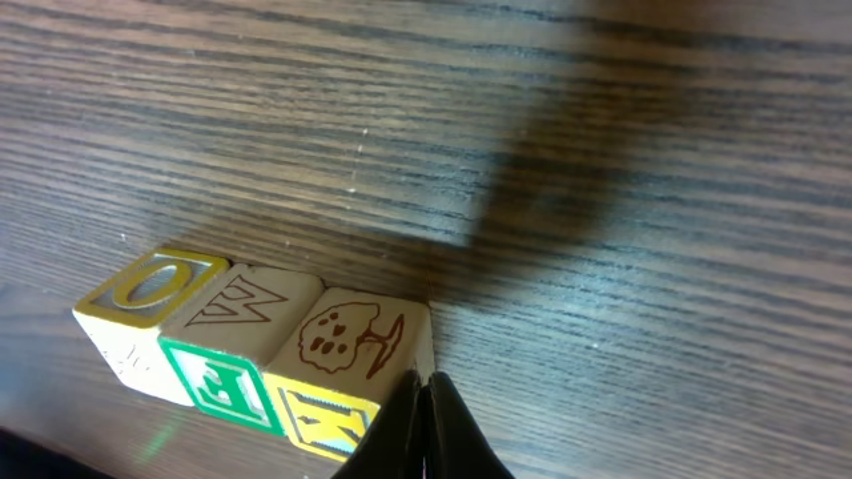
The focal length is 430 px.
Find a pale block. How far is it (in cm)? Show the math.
Location: (125, 310)
Opposite edges: (125, 383), (161, 247)
Apparent size = √((161 − 125)² + (383 − 247)²) = 141 px
True size ≈ 3.9 cm
Distance from the camera = focal length × true size ÷ apparent size = 430 × 3.9 ÷ 141 = 11.9 cm
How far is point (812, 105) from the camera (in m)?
0.061
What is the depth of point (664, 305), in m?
0.087
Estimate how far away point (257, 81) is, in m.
0.089
